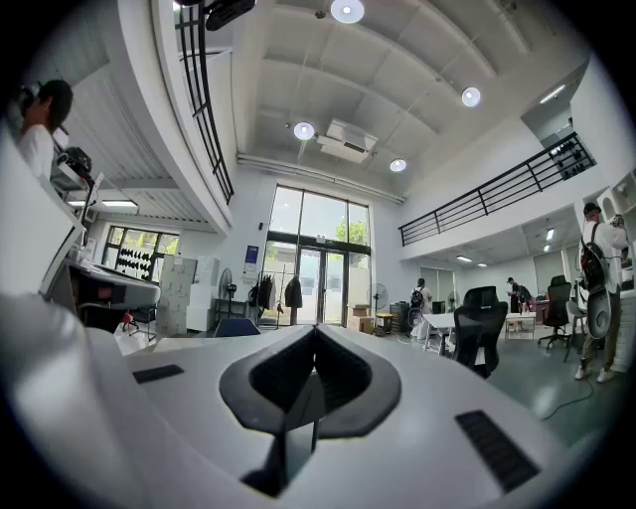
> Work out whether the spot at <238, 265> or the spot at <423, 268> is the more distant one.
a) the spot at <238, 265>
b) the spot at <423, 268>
b) the spot at <423, 268>
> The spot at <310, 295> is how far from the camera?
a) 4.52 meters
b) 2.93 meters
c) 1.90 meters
a) 4.52 meters
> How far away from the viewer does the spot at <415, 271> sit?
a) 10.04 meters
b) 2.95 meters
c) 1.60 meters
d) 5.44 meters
d) 5.44 meters
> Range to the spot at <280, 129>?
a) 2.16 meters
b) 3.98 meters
b) 3.98 meters
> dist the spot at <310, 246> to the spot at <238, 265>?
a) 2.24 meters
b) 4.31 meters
a) 2.24 meters
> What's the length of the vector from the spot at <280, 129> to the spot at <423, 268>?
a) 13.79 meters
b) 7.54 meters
b) 7.54 meters
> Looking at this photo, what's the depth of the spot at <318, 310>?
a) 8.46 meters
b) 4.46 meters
b) 4.46 meters
